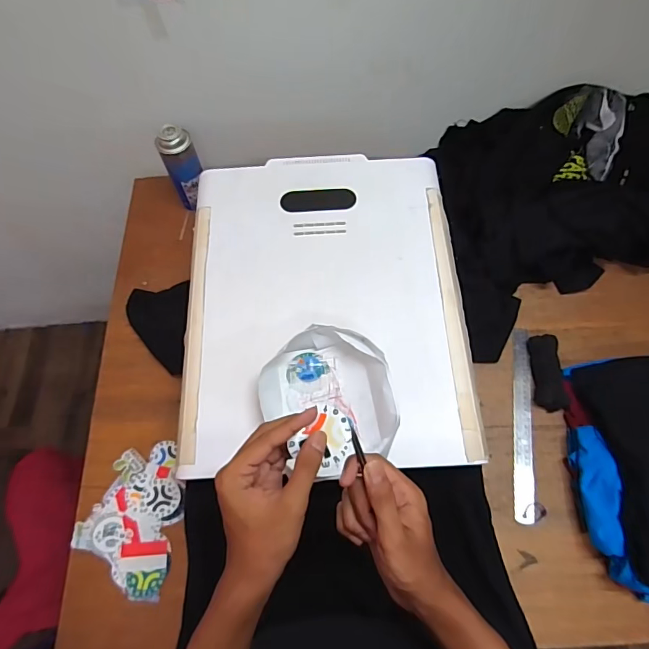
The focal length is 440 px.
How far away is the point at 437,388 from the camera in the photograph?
0.596m

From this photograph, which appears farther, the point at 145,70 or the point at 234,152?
the point at 234,152

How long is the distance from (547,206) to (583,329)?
23.4 centimetres

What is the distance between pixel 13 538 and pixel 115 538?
1.234 ft

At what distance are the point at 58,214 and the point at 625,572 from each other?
1.928 meters

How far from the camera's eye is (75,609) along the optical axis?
0.632 metres

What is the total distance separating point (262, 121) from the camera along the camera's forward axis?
941 mm

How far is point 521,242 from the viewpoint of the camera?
30.77 inches

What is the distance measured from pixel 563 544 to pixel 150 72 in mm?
1057

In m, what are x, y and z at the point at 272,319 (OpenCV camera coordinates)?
(-0.074, -0.007, 0.642)

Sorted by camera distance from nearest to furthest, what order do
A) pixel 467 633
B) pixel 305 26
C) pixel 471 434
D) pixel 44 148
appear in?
pixel 467 633
pixel 471 434
pixel 305 26
pixel 44 148

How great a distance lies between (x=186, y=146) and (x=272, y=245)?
0.303m

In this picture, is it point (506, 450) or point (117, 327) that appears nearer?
point (506, 450)

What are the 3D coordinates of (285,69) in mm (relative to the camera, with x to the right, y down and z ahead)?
(-78, -507, 882)

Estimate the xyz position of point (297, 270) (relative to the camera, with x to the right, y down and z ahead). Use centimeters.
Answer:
(-4.1, -8.2, 67.3)

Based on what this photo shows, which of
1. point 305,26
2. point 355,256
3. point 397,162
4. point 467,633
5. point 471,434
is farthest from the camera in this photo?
point 305,26

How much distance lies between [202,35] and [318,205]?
37.4 centimetres

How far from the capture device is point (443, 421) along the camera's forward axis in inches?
22.84

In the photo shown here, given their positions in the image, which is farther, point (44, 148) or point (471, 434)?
point (44, 148)

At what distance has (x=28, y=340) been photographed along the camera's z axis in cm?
166.9

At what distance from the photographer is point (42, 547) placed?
89.5 cm

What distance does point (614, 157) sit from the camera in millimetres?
806

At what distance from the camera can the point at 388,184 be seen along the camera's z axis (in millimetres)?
727
